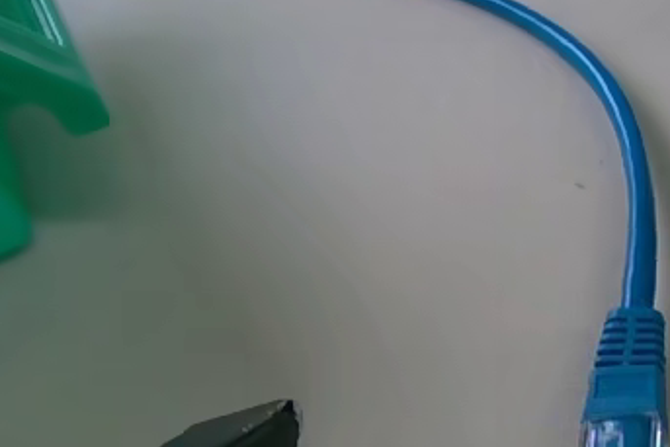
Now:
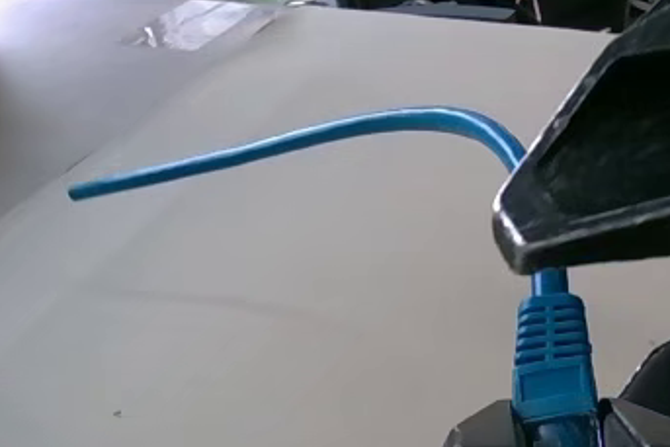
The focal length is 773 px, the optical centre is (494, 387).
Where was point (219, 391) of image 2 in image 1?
out of view
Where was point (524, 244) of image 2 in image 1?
moved
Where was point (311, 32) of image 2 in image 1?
out of view
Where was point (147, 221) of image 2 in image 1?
out of view
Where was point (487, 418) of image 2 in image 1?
on the gripper
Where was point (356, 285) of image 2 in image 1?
out of view
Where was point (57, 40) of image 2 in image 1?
out of view
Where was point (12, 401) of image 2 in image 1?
out of view
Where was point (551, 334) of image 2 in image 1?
on the gripper
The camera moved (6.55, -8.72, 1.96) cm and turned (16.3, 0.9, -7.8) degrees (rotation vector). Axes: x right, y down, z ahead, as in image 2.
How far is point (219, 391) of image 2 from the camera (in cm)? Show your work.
In image 1: out of view, so can't triangulate
Estimated depth ≈ 23.3 cm
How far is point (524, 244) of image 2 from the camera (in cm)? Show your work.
In image 1: it moved, so can't triangulate
Estimated depth ≈ 8.0 cm
